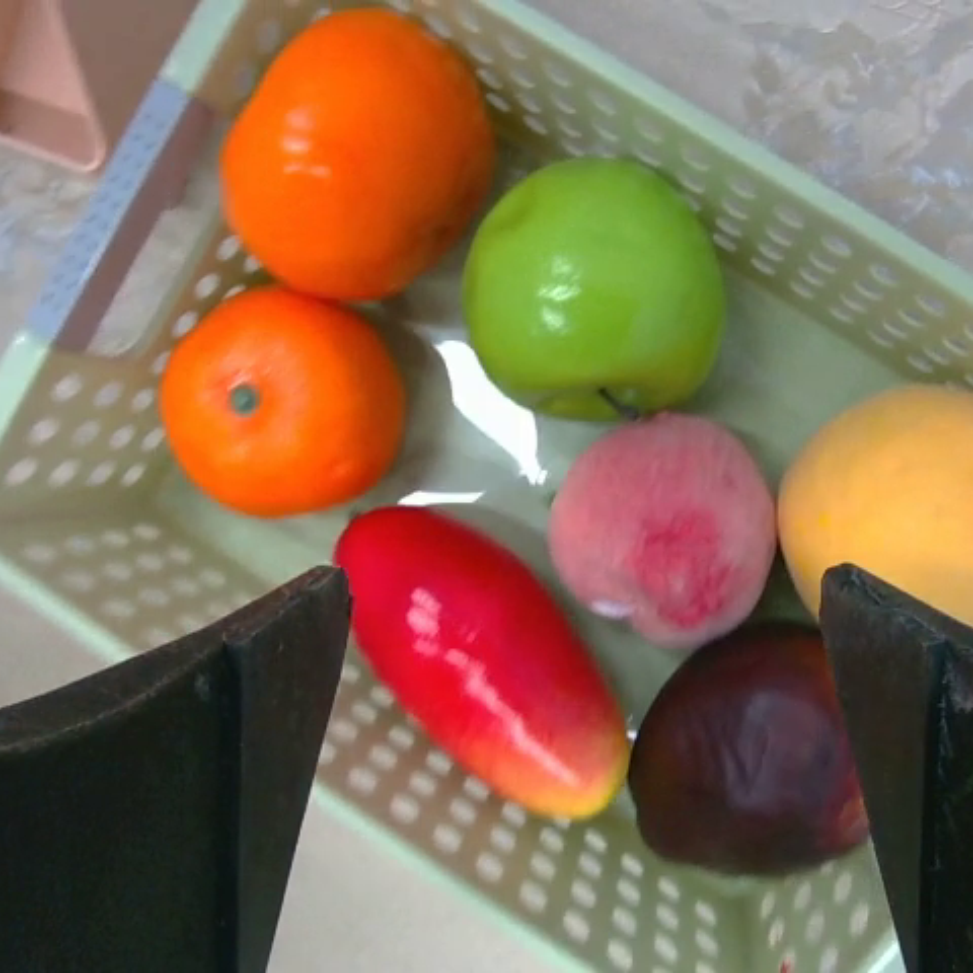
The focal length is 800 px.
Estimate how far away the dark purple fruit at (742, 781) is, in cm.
22.3
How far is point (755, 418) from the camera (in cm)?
27.9
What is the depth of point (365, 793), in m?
0.22
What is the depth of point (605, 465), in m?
0.23
